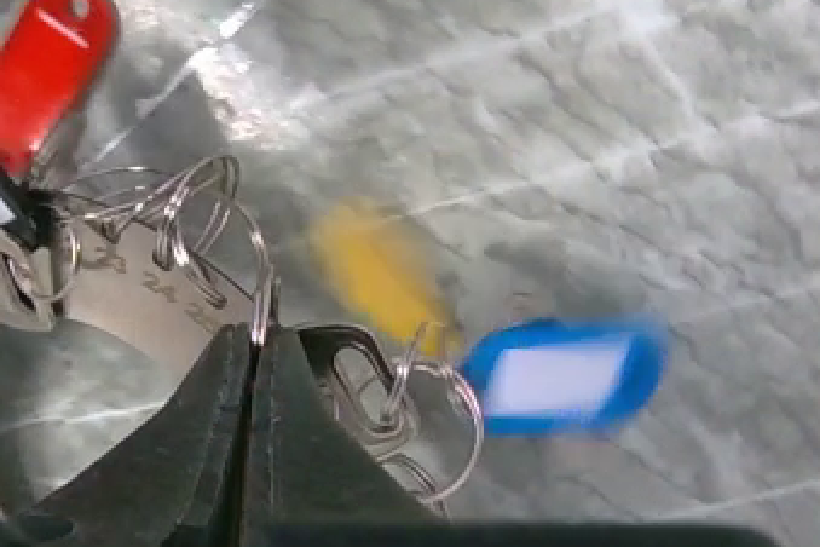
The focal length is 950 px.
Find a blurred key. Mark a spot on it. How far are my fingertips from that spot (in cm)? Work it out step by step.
Where the fingertips would meet: pixel (254, 348), depth: about 14.9 cm
Blurred key: pixel (562, 376), depth: about 17.8 cm
Forward = object depth - fingertip depth = 17.8 - 14.9 = 2.9 cm
Right of the fingertips: about 5.7 cm
Down from the fingertips: about 0.9 cm
Distance = sqrt(forward^2 + right^2 + down^2) = sqrt(2.9^2 + 5.7^2 + 0.9^2) = 6.5 cm
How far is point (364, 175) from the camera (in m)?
0.203
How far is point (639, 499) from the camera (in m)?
0.198
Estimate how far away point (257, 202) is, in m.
0.211
